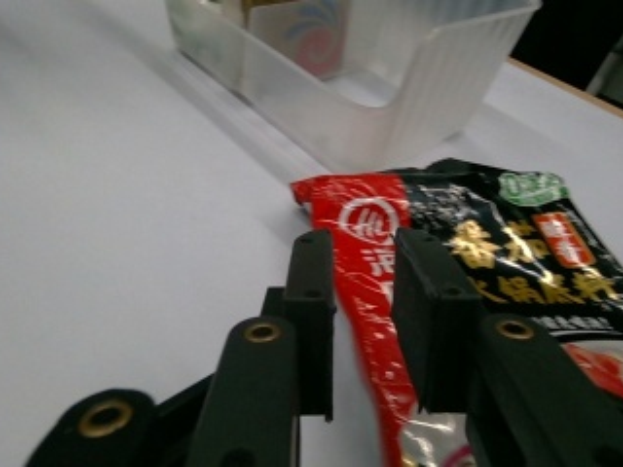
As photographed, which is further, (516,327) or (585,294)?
(585,294)

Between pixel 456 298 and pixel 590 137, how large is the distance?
1.116 ft

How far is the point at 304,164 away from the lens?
0.259m

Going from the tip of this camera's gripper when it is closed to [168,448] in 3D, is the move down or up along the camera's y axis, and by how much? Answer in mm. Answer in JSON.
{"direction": "down", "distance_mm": 24}

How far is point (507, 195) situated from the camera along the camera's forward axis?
213 millimetres

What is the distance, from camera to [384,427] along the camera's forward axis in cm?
12.4

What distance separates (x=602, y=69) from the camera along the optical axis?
138.0 cm

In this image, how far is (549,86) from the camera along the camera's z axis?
1.271 feet

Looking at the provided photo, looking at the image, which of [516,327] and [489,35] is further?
[489,35]

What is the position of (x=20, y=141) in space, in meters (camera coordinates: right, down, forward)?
(-0.162, -0.052, 0.241)

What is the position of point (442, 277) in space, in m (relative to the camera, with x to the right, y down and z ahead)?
(0.025, 0.008, 0.078)

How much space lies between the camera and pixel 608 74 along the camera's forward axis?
4.545 feet

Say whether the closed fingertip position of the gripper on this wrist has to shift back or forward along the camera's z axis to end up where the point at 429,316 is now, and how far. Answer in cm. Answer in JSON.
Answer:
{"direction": "back", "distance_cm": 3.8}

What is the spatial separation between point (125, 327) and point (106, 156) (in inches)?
4.54

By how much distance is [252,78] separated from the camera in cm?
27.1

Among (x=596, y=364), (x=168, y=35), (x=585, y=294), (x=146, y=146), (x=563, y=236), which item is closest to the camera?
(x=596, y=364)

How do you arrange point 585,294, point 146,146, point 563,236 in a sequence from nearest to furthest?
1. point 585,294
2. point 563,236
3. point 146,146

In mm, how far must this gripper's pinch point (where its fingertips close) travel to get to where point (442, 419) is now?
54

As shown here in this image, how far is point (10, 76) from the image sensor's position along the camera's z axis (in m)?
0.284

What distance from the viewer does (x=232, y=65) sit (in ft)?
0.922

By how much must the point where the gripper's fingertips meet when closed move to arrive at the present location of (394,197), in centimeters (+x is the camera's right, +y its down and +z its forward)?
(2.5, -2.3, 8.3)

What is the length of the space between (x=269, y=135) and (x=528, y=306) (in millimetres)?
183

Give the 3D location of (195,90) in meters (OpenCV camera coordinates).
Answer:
(-0.082, -0.101, 0.302)

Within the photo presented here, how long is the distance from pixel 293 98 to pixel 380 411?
181 millimetres

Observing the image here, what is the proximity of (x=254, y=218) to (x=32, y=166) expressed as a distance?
0.122 m

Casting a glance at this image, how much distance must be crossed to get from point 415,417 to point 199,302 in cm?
10.2

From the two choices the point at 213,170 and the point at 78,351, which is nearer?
the point at 78,351
